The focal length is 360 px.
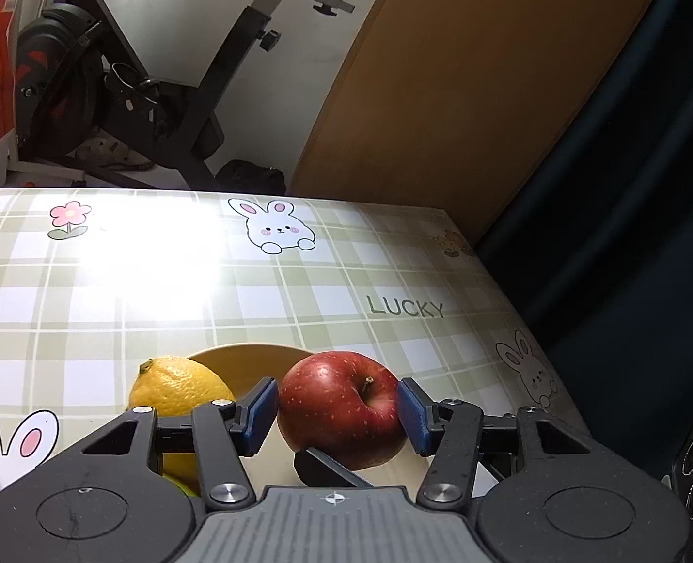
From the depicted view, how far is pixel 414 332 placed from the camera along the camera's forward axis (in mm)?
323

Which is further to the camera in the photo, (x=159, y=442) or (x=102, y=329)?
(x=102, y=329)

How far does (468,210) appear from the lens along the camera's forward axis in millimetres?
536

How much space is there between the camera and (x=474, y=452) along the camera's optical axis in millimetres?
73

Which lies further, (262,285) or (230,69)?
(230,69)

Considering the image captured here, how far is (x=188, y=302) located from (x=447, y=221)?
0.397m

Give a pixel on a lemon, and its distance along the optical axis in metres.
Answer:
[176, 393], 0.141 metres

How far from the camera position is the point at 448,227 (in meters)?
0.510

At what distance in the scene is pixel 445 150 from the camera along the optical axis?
1.558 feet

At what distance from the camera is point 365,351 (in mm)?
284

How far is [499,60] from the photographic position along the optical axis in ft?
1.228

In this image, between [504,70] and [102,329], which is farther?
[504,70]

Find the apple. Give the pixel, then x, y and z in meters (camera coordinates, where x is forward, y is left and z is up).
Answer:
(341, 410), at (0.141, 0.002, -0.052)

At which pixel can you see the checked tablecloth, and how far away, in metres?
(295, 289), 0.300 metres

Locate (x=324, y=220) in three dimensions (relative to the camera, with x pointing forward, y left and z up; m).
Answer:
(0.386, 0.024, 0.066)

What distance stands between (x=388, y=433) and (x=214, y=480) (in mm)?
97

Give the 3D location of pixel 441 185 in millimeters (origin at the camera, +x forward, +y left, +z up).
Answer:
(513, -141, 143)

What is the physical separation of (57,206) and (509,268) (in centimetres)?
58.9

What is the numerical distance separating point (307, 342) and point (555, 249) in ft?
1.296

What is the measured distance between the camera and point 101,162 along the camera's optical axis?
0.902 meters
